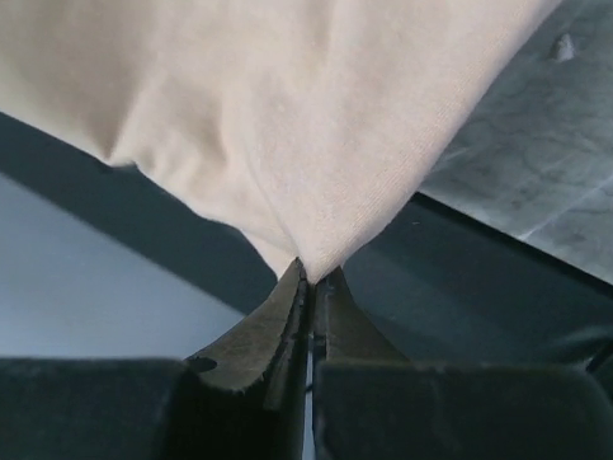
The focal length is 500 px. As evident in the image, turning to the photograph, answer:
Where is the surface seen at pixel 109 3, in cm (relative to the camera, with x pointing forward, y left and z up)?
(17.8, 7.0, 8.1)

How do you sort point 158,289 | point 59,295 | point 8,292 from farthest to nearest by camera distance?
point 8,292
point 59,295
point 158,289

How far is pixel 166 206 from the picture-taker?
289 millimetres

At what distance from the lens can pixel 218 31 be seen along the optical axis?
0.578 ft

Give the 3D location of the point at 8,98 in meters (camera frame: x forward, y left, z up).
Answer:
(0.177, 0.104, 0.046)

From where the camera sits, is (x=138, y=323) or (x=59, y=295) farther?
(x=59, y=295)

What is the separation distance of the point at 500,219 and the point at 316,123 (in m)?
0.09

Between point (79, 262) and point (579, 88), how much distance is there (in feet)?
1.08

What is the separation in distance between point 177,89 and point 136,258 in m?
0.17

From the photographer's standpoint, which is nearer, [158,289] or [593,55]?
[593,55]

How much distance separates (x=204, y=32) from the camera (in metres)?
0.18

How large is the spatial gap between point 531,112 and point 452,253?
69 millimetres

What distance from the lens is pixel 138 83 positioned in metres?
0.19

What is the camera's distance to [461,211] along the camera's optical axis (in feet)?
0.68

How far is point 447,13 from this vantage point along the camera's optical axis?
0.13 metres

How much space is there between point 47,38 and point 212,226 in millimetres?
129

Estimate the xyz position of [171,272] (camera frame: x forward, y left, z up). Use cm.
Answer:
(31.6, 8.3, -2.6)

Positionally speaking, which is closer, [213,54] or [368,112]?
[368,112]

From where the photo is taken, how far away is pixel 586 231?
0.610 ft

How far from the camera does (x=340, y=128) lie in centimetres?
14.7

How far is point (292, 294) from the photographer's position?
0.11m

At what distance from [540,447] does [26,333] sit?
1.630 ft

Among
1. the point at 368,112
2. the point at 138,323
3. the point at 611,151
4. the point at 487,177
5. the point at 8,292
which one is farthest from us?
the point at 8,292
